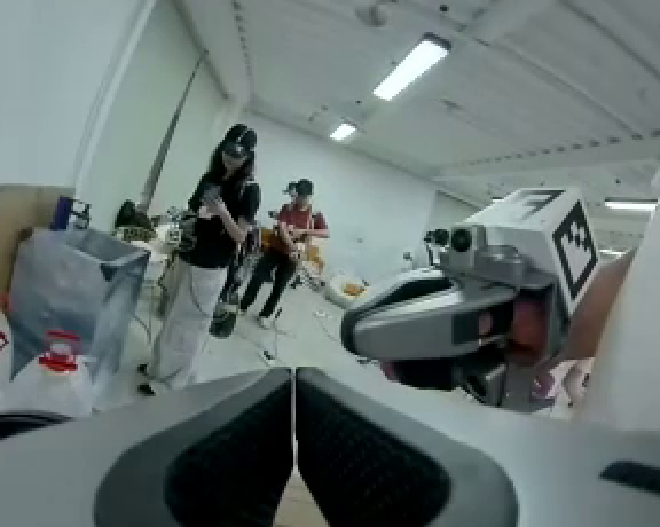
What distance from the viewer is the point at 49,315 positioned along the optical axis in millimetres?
1282

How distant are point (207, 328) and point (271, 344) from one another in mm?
1402

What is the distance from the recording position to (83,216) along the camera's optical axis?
151.9 cm

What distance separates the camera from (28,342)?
1291mm

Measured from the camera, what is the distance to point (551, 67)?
2010mm

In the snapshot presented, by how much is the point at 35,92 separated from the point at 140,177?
1986 mm

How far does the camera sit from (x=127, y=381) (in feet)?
5.834

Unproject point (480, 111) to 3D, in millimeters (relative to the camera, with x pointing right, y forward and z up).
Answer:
(1520, 3092, 1457)

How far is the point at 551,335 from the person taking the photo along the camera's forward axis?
21.1cm

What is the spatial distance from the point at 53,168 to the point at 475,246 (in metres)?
1.851

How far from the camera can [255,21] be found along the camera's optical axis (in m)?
2.726

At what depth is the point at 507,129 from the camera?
3.251 metres

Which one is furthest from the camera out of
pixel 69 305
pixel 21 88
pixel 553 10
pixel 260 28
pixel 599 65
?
pixel 260 28

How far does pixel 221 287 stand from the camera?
1.744m

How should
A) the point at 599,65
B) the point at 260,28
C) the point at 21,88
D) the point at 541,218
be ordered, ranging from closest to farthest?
the point at 541,218 < the point at 21,88 < the point at 599,65 < the point at 260,28

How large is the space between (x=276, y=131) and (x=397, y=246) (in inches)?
96.85

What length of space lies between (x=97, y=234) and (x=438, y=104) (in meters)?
3.214

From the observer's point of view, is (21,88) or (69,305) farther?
(69,305)

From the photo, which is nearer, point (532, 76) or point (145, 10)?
point (145, 10)

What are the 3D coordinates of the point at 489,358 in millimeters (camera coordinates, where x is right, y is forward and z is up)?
(106, 225, -65)

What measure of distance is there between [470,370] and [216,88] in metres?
4.673

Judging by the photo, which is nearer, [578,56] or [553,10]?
[553,10]

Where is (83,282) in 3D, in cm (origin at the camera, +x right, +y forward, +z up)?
(-105.1, 128.2, -11.7)
